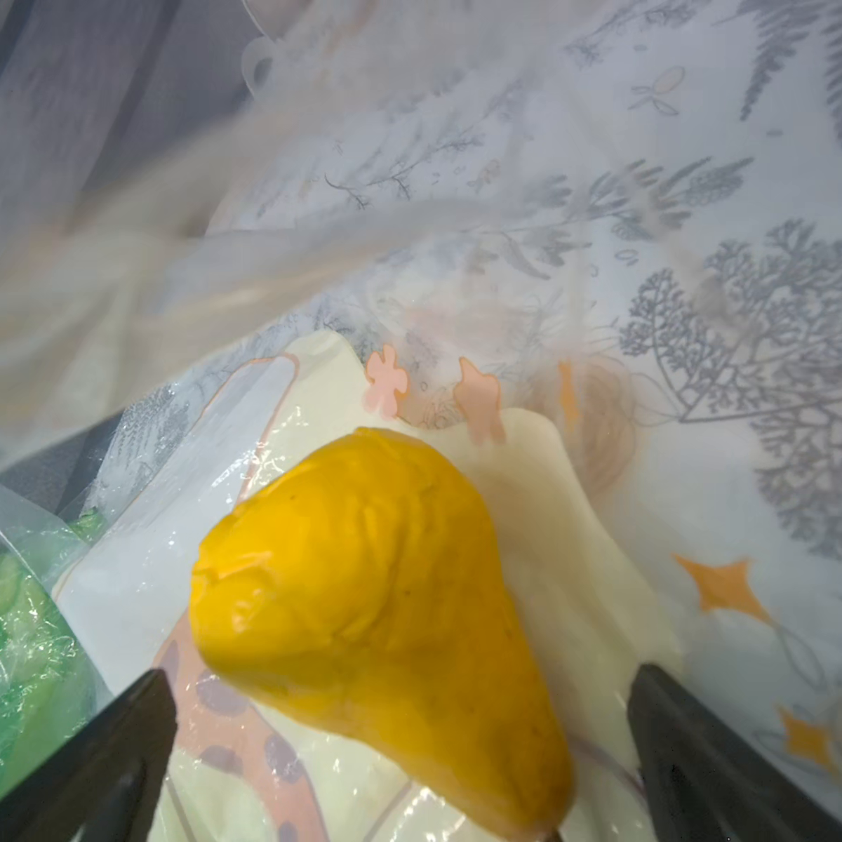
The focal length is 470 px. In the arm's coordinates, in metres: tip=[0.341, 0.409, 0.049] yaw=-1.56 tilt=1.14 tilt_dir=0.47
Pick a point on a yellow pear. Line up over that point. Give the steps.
Yellow pear: pixel (370, 599)
Going straight down, the gripper lands at: (398, 693)
Gap right in the picture ≈ 0.011 m (as if seen from straight overhead; perspective puts the point's pixel left of the landing spot)
Gap up in the picture ≈ 0.013 m
Picture right, in the arm's axes = (cos(yaw), sin(yaw)) = (cos(-1.56), sin(-1.56)) = (0.011, -1.000)
Picture up, in the arm's axes = (-sin(yaw), cos(yaw)) = (1.000, 0.011)
Move = gap right × picture right + gap up × picture up = 0.011 × (0.011, -1.000) + 0.013 × (1.000, 0.011) = (0.013, -0.011) m
New position = tip + move = (0.341, 0.409) + (0.013, -0.011) = (0.354, 0.398) m
Distance to move = √(0.013² + (-0.011)²) = 0.017 m
Lined up to begin with (within 0.02 m)? 0.017 < 0.02, so yes
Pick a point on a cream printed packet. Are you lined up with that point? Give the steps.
Cream printed packet: pixel (554, 497)
Going straight down, the gripper lands at: (398, 693)
Gap right in the picture ≈ 0.022 m
Gap up in the picture ≈ 0.043 m
Picture right, in the arm's axes = (cos(yaw), sin(yaw)) = (cos(-1.56), sin(-1.56)) = (0.011, -1.000)
Picture up, in the arm's axes = (-sin(yaw), cos(yaw)) = (1.000, 0.011)
Move = gap right × picture right + gap up × picture up = 0.022 × (0.011, -1.000) + 0.043 × (1.000, 0.011) = (0.043, -0.022) m
New position = tip + move = (0.341, 0.409) + (0.043, -0.022) = (0.384, 0.387) m
Distance to move = √(0.043² + (-0.022)²) = 0.048 m
Lined up (within 0.02 m)? 0.048 ≥ 0.02, so no
